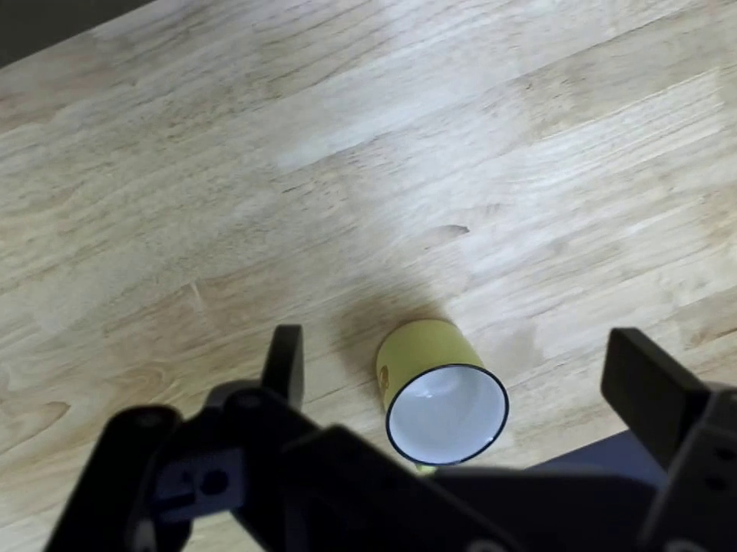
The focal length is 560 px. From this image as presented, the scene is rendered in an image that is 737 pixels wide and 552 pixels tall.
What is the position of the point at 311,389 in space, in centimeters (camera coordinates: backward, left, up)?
(-50.6, 5.2, -10.2)

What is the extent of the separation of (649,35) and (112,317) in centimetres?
46.6

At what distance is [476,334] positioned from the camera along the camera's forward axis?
0.508 m

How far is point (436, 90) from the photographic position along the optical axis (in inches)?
16.38

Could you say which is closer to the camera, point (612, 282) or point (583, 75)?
point (583, 75)

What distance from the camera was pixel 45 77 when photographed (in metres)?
0.374

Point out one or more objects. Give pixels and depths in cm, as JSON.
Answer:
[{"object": "mug", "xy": [428, 349], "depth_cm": 43.4}]

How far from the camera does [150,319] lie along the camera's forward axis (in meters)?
0.455

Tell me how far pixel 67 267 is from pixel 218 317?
0.121 m

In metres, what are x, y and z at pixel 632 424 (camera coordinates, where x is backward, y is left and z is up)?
(-0.147, -0.068, -0.038)

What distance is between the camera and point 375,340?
495 mm

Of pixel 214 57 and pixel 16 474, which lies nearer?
pixel 214 57

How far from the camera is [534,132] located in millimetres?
440

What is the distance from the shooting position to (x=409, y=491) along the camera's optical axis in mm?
83

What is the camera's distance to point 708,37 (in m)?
0.430

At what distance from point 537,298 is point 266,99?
0.934ft

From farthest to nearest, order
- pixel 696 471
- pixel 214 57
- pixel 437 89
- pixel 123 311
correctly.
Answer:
pixel 123 311 → pixel 437 89 → pixel 214 57 → pixel 696 471

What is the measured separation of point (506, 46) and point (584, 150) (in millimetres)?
106
